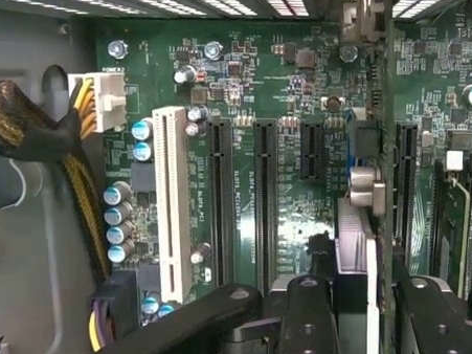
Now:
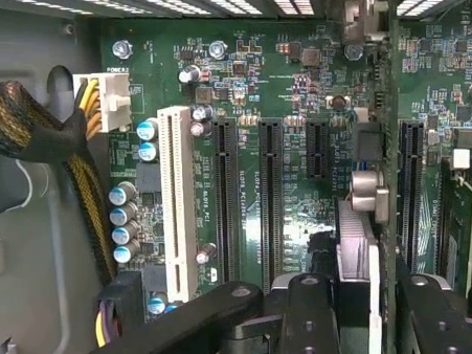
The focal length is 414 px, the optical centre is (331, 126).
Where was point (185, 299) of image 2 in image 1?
[179, 298]
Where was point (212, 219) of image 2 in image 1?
[207, 219]
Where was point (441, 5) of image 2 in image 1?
[434, 8]
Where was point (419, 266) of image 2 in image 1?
[412, 267]
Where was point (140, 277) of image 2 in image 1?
[135, 276]
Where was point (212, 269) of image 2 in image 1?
[207, 269]
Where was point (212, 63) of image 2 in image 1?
[208, 63]
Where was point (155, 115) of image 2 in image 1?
[150, 115]
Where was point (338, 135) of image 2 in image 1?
[333, 136]
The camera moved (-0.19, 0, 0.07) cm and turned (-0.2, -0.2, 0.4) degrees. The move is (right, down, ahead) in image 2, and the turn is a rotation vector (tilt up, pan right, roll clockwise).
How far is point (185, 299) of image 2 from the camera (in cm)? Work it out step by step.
Same point in image 1: (179, 298)
Lens distortion: small
With the camera's turn undone = (179, 298) rotated by (0.2, 0.2, -0.4) degrees = (182, 297)
Disparity in x = 182 - 185 = -3 px, too small to triangulate
Depth by eye ≈ 18.2 cm
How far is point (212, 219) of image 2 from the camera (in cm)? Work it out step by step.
Same point in image 1: (207, 219)
Lens distortion: small
With the camera's turn undone = (207, 219) rotated by (0.2, 0.2, -0.4) degrees = (209, 218)
Disparity in x = 209 - 212 = -3 px, too small to triangulate
Depth by eye ≈ 18.9 cm
